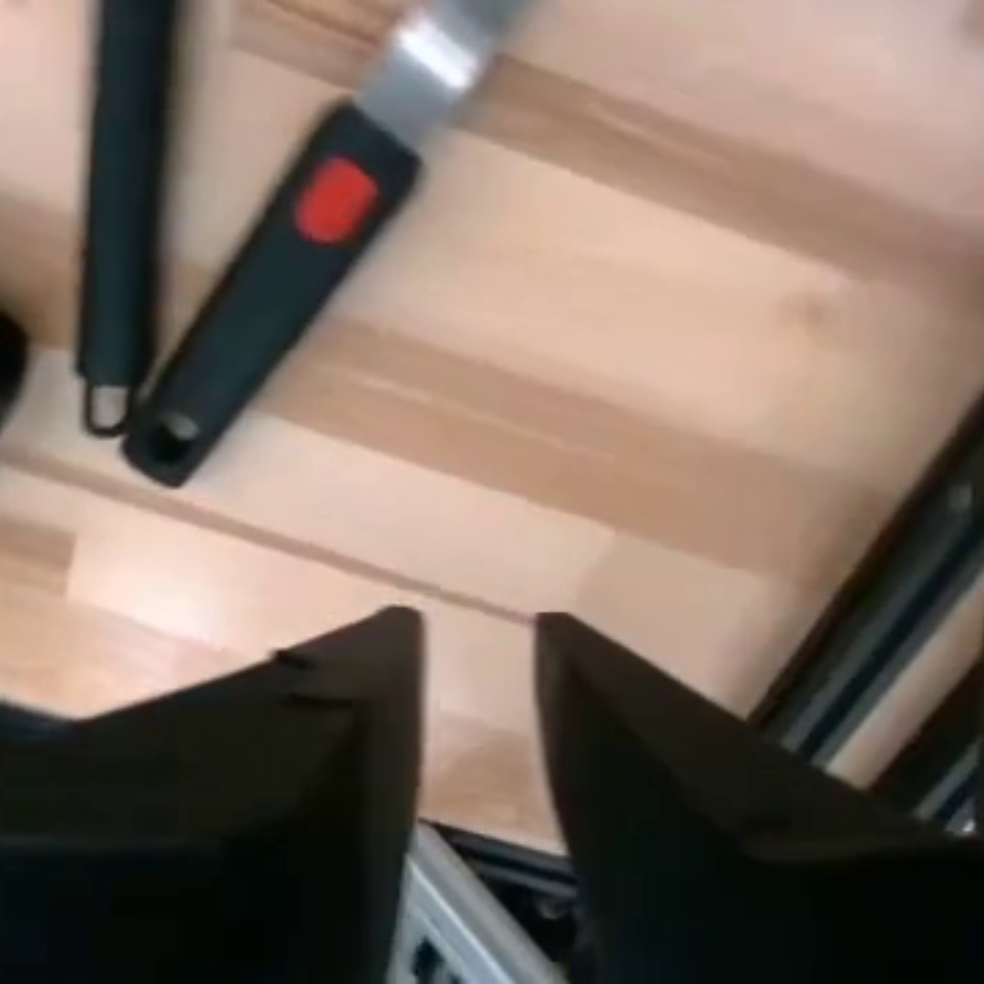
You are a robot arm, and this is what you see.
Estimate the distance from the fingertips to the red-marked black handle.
13.5 cm.
